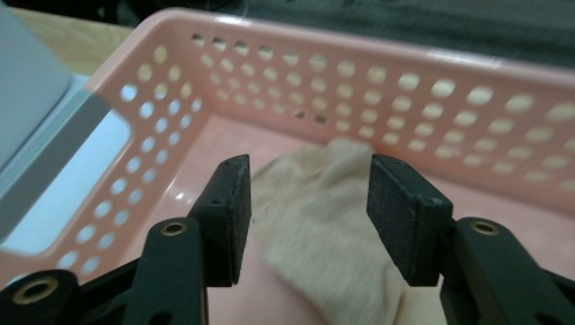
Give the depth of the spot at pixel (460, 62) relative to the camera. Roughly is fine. Somewhere near 5 inches.
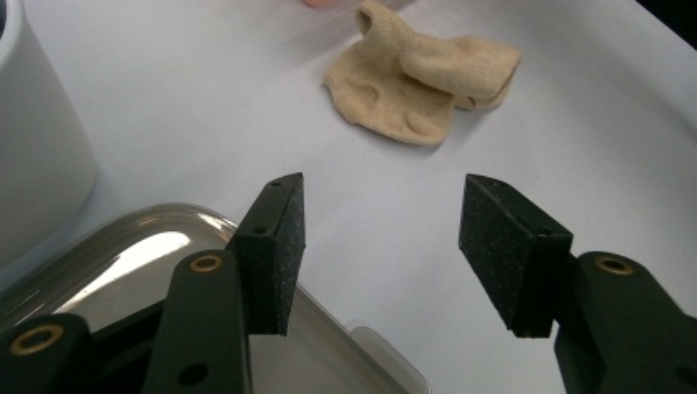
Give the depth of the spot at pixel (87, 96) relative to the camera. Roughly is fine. Somewhere near 6 inches.
